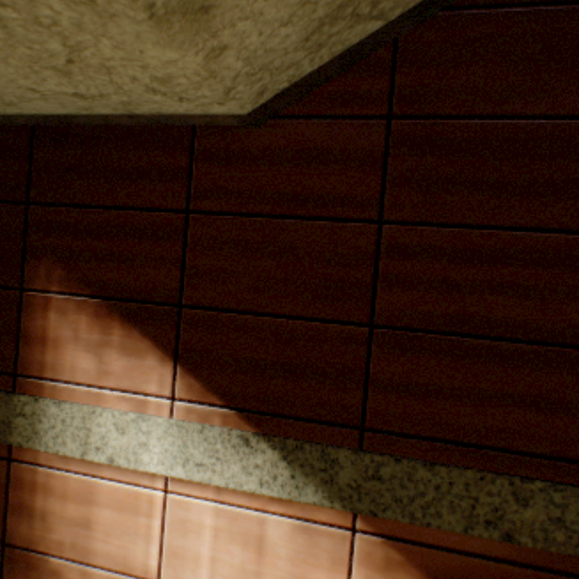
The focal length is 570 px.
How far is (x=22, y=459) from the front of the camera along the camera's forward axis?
3.21 m

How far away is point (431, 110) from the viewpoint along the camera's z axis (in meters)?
2.70

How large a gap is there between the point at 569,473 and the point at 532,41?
1.93 metres

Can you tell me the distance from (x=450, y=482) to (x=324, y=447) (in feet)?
1.94

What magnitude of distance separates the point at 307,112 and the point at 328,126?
13 cm

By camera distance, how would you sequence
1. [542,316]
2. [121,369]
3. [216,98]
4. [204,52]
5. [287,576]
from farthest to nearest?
[121,369] → [287,576] → [542,316] → [216,98] → [204,52]

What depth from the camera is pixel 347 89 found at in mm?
2783

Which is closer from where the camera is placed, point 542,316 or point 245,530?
point 542,316

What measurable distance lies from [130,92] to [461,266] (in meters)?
1.69

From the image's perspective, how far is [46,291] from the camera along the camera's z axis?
3161 mm

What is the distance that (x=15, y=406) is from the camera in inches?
125

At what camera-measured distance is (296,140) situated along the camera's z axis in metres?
2.84

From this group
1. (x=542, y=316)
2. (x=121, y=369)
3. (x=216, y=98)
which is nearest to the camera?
(x=216, y=98)

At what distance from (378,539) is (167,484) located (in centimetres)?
112

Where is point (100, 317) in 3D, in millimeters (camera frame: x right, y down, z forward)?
(-1065, 155, 3089)

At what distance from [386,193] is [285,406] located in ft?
3.80

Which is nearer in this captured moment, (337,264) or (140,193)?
(337,264)

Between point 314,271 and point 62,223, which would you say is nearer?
point 314,271

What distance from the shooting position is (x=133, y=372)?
3.05 meters

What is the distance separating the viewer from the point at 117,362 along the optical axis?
3.07 m

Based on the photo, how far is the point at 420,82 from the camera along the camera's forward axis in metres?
2.71

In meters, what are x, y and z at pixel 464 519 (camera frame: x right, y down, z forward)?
(0.79, 1.05, 2.66)

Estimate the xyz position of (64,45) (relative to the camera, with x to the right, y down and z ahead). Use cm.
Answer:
(-79, -86, 192)
